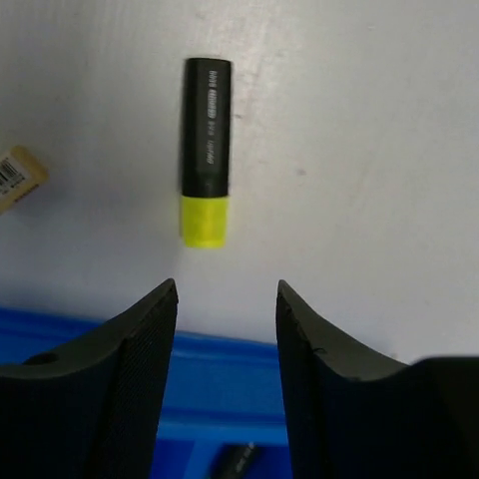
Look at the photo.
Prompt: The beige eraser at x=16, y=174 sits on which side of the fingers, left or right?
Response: Left.

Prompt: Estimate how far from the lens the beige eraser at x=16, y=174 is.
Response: 7.8 in.

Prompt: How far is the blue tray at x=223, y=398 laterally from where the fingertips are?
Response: Left: 0.2 in.

